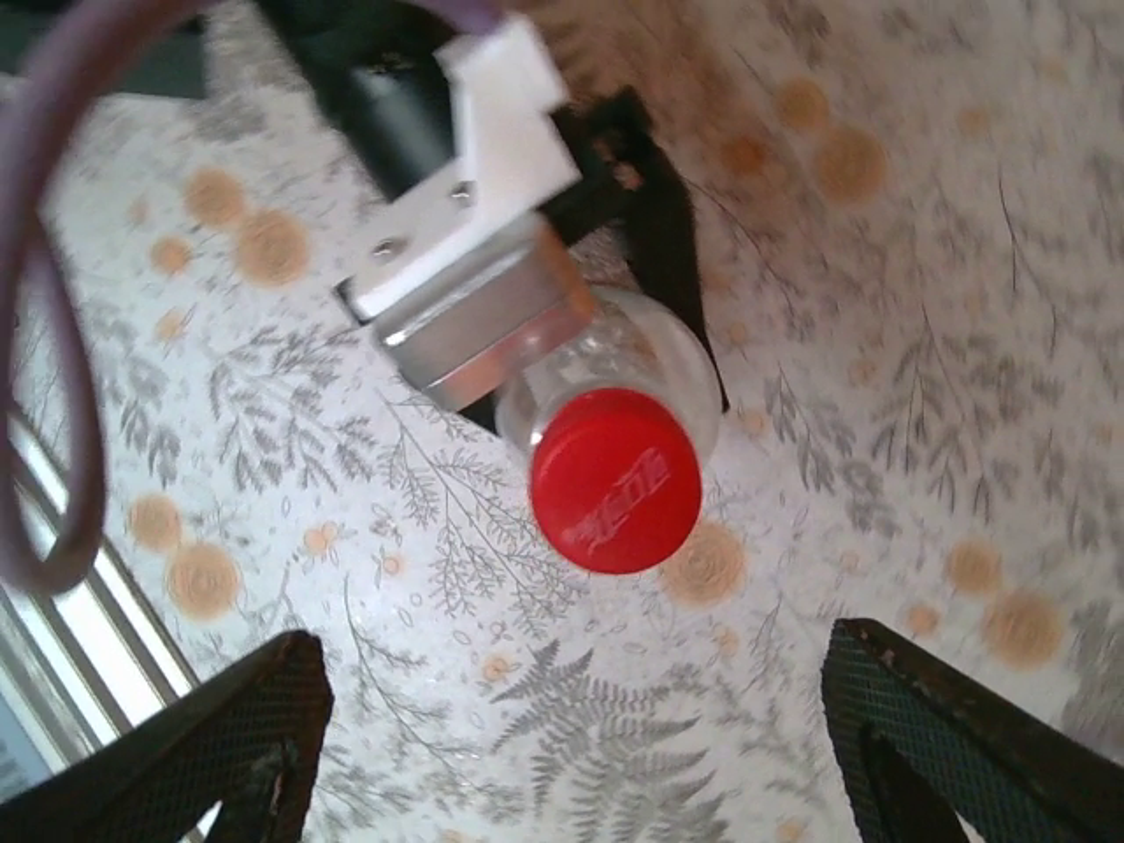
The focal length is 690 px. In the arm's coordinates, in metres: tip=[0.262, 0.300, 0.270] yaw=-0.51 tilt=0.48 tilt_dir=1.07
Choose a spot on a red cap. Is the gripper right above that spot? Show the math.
Red cap: pixel (615, 464)
Going straight down, the gripper lands at: (578, 494)
Offset right in the picture ≈ 0.007 m
Offset up in the picture ≈ 0.026 m
Picture right, in the arm's axes = (cos(yaw), sin(yaw)) = (cos(-0.51), sin(-0.51)) = (0.873, -0.488)
Picture up, in the arm's axes = (-sin(yaw), cos(yaw)) = (0.488, 0.873)
Move = offset right × picture right + offset up × picture up = 0.007 × (0.873, -0.488) + 0.026 × (0.488, 0.873) = (0.019, 0.019) m
Goal = tip + move = (0.262, 0.300) + (0.019, 0.019) = (0.281, 0.319) m
Length of the move = √(0.019² + 0.019²) = 0.027 m
Lined up (within 0.02 m)? 0.027 ≥ 0.02, so no
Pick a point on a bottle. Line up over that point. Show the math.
Bottle: pixel (610, 420)
Going straight down, the gripper lands at: (578, 494)
Offset right in the picture ≈ 0.007 m
Offset up in the picture ≈ 0.033 m
Picture right, in the arm's axes = (cos(yaw), sin(yaw)) = (cos(-0.51), sin(-0.51)) = (0.873, -0.488)
Picture up, in the arm's axes = (-sin(yaw), cos(yaw)) = (0.488, 0.873)
Move = offset right × picture right + offset up × picture up = 0.007 × (0.873, -0.488) + 0.033 × (0.488, 0.873) = (0.022, 0.025) m
Goal = tip + move = (0.262, 0.300) + (0.022, 0.025) = (0.284, 0.325) m
Length of the move = √(0.022² + 0.025²) = 0.033 m
Already lined up (within 0.02 m)? 0.033 ≥ 0.02, so no
